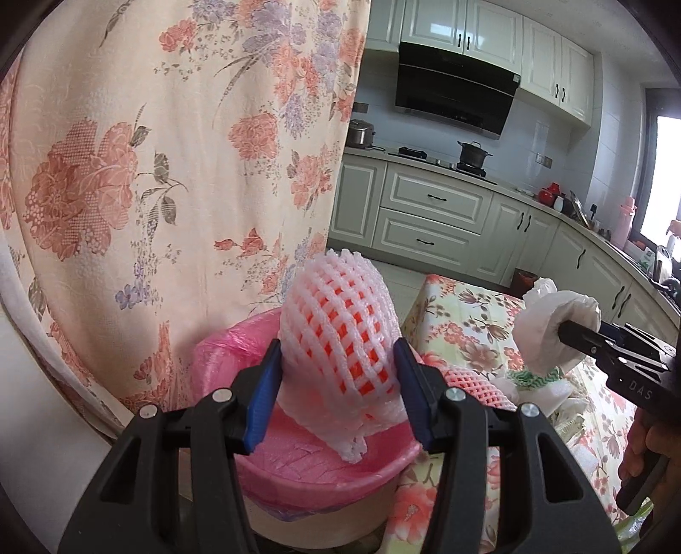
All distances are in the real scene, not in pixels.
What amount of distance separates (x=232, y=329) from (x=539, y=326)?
0.990 feet

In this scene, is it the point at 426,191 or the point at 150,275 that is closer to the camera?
the point at 150,275

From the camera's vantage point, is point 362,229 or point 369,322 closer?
point 369,322

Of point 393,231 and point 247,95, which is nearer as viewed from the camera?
point 247,95

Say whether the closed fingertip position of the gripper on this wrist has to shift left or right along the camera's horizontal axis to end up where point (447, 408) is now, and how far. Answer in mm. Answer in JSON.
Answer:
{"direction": "right", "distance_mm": 34}

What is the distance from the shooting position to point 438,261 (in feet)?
5.942

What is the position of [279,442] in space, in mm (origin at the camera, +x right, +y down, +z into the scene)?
(-74, 200, 277)

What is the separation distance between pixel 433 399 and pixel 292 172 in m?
0.448

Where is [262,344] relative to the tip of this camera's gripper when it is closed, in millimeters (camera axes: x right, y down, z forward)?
(-98, 47, 193)

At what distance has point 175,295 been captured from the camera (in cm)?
25.6

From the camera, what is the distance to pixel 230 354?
27.4 centimetres

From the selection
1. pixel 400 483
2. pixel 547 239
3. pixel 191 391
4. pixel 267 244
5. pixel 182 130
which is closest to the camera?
pixel 182 130

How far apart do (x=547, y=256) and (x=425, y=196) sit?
104.9 centimetres

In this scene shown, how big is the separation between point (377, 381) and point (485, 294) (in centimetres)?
58.3

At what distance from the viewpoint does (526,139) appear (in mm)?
1568

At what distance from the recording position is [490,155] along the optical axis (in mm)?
1578

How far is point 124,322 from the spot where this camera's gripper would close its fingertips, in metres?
0.170

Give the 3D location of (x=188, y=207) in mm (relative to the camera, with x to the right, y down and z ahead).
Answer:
(-162, -79, 242)

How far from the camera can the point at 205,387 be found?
0.211 m

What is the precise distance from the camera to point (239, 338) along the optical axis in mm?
283

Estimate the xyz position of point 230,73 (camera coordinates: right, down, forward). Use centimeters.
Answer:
(-12.4, -23.7, 21.1)

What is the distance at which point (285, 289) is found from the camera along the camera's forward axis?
0.535 metres

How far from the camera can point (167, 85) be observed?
147 mm

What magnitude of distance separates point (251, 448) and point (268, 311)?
26.4cm

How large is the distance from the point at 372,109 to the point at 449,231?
4.040 feet

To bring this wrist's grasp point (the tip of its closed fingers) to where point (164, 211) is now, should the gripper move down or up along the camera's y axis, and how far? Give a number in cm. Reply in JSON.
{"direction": "up", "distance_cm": 10.3}

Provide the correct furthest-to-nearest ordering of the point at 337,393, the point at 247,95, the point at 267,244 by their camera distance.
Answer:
the point at 267,244 → the point at 247,95 → the point at 337,393
